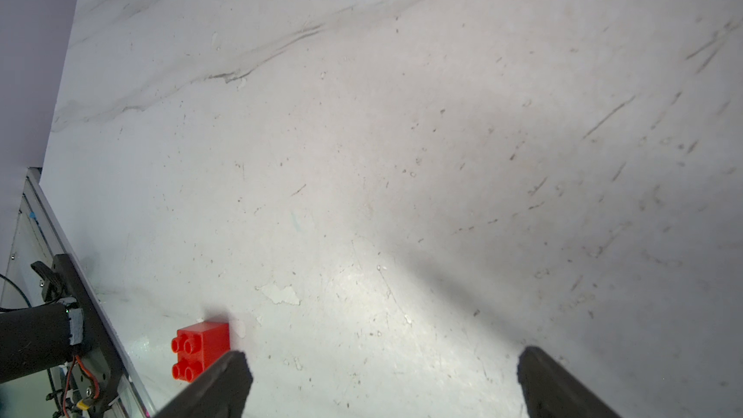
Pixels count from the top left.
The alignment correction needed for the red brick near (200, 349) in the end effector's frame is 12.1 centimeters to the left and 8.3 centimeters down.
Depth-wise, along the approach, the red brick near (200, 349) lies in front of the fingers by 6.9 centimeters.
